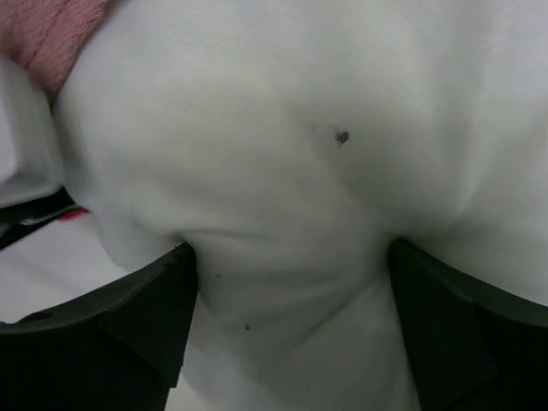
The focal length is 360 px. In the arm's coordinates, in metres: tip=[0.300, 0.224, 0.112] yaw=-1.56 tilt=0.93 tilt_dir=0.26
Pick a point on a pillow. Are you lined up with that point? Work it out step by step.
Pillow: at (288, 121)
Where the gripper would land if lowered vertically: (294, 249)
Error right in the picture ≈ 0.008 m
Error up in the picture ≈ 0.045 m
Picture right, in the arm's axes = (cos(yaw), sin(yaw)) = (cos(-1.56), sin(-1.56)) = (0.011, -1.000)
Picture up, in the arm's axes = (-sin(yaw), cos(yaw)) = (1.000, 0.011)
Move = error right × picture right + error up × picture up = 0.008 × (0.011, -1.000) + 0.045 × (1.000, 0.011) = (0.045, -0.008) m
Goal = tip + move = (0.300, 0.224) + (0.045, -0.008) = (0.345, 0.216) m
Distance to move = √(0.045² + (-0.008)²) = 0.046 m
Lined up (within 0.02 m)? 0.046 ≥ 0.02, so no
